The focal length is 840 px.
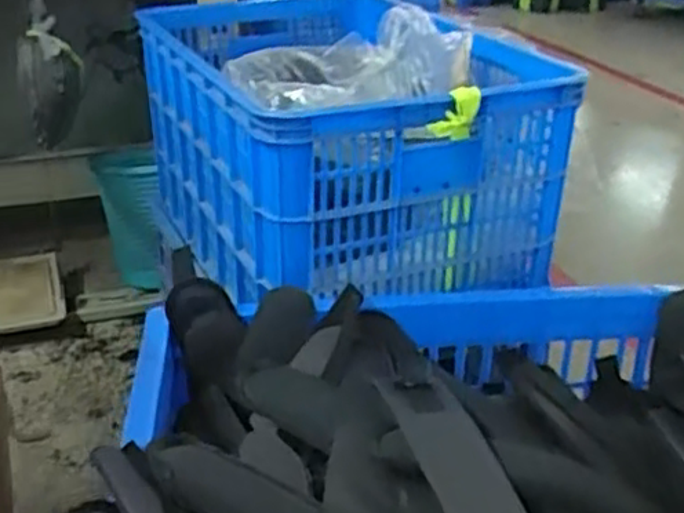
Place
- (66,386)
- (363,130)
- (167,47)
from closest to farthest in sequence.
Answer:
(363,130) → (167,47) → (66,386)

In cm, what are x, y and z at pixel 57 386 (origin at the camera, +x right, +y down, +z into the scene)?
(-48.3, 22.1, 141.4)

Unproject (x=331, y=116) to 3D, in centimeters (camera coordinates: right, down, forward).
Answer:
(-1.0, -14.1, 84.6)

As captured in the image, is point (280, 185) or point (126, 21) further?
point (126, 21)

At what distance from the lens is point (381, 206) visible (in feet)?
2.979

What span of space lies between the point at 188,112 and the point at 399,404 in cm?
54.1

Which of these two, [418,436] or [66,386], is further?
[66,386]

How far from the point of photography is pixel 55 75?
1321 millimetres

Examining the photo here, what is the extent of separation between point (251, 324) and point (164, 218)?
1.860 ft

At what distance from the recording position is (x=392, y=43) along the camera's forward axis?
1111 millimetres

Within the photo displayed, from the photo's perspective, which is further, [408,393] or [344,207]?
[344,207]

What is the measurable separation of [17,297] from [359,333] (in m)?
0.898

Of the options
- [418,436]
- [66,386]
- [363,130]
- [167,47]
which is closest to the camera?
[418,436]

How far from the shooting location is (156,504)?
1.980ft

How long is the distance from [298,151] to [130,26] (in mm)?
876

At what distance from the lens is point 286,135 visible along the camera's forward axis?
0.838 metres

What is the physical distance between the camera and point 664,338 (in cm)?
90.7

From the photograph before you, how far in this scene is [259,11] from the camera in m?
1.347

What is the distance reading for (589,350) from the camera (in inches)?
35.99

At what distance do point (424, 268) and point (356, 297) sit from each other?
16.3cm

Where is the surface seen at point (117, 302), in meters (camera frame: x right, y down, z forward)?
(-0.431, 0.089, 1.605)

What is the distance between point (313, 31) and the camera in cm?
143.6

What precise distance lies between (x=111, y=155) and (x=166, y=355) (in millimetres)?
921
